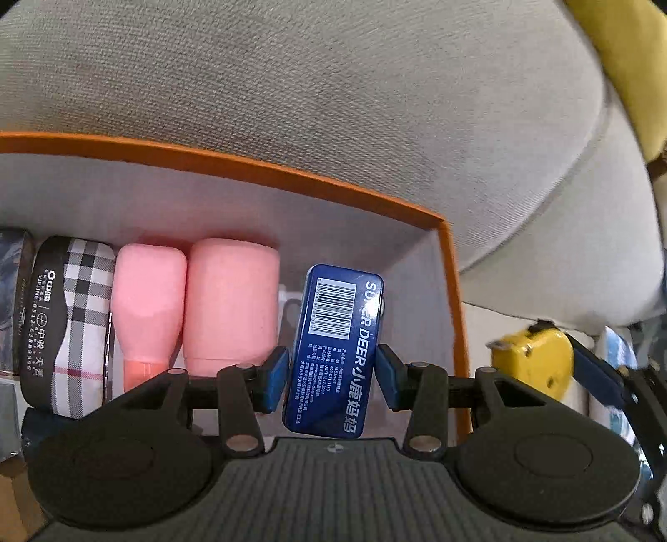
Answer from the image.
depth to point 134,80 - 10.1 centimetres
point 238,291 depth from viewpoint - 13.6 centimetres
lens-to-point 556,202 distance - 22.8 centimetres
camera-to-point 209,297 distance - 13.0 centimetres
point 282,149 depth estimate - 15.4 centimetres
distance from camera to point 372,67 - 12.7 centimetres
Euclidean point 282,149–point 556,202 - 23.8 centimetres
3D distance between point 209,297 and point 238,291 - 1.4 centimetres
